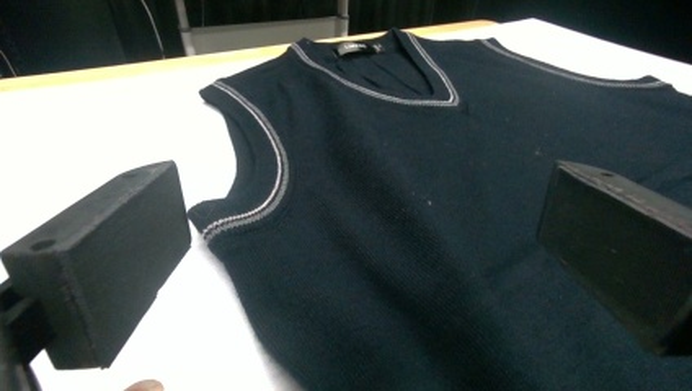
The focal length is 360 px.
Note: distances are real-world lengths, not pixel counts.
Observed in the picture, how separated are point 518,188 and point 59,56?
1.788 meters

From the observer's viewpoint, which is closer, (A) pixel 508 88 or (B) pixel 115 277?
(B) pixel 115 277

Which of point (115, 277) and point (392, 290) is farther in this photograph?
point (392, 290)

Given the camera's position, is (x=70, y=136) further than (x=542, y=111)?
No

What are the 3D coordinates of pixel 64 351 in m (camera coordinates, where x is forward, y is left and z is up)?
(0.057, 0.046, -0.025)

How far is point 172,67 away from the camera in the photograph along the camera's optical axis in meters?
0.422

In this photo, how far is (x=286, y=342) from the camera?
0.478 feet

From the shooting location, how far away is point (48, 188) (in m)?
0.214

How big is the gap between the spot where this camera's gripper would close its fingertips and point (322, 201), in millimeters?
105

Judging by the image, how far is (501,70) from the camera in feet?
1.324

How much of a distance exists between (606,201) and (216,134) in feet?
0.843

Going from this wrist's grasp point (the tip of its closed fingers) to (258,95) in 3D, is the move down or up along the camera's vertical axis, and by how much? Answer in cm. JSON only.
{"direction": "up", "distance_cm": 8.6}

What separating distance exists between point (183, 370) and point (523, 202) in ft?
0.673

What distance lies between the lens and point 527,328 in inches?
6.14

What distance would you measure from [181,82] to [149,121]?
82mm

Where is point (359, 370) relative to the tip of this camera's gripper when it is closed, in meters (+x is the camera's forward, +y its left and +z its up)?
(0.031, -0.001, -0.073)

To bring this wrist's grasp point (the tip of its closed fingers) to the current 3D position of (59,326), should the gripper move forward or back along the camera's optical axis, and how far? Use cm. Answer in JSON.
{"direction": "back", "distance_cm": 5.2}

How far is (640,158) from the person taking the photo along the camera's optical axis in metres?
0.272

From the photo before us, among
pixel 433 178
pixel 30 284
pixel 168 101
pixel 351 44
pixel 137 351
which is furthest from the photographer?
pixel 351 44

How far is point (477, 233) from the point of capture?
19.9 cm

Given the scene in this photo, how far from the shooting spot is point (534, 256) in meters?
0.189

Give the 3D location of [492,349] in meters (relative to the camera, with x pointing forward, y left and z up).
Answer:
(0.143, -0.059, -0.063)

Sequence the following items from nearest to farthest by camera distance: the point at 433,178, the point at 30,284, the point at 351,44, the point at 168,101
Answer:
the point at 30,284 → the point at 433,178 → the point at 168,101 → the point at 351,44

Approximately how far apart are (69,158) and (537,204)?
1.018ft

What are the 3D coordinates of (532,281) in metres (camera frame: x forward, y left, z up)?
(0.176, -0.093, -0.043)

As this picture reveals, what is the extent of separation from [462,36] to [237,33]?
1319mm

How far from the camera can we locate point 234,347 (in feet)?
0.476
